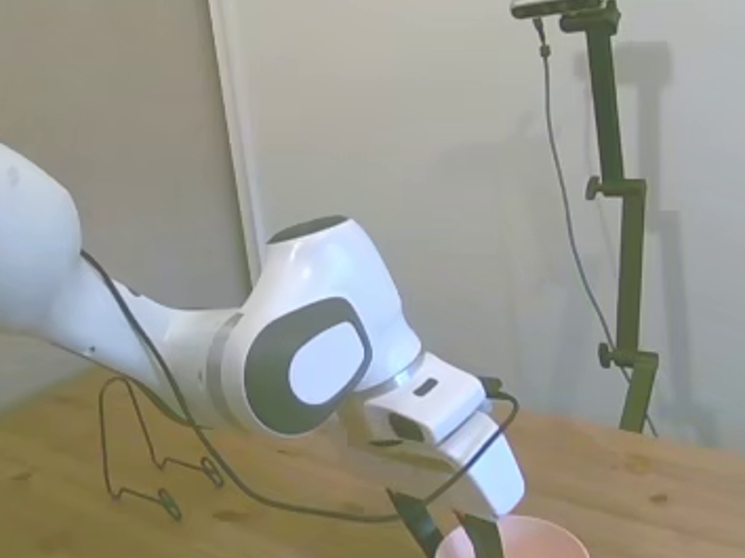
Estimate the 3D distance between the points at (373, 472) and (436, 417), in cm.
15.7
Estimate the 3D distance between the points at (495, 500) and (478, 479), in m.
0.021
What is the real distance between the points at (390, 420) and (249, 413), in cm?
12.1
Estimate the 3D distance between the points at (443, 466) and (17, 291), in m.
0.356
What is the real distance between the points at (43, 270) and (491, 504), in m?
0.364
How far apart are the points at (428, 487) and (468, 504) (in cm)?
4.4
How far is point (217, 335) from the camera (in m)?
0.601
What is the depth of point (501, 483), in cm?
60.9
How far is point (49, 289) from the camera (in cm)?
48.1
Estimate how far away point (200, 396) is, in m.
0.609
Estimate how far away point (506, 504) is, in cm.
60.9
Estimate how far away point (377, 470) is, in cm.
72.6
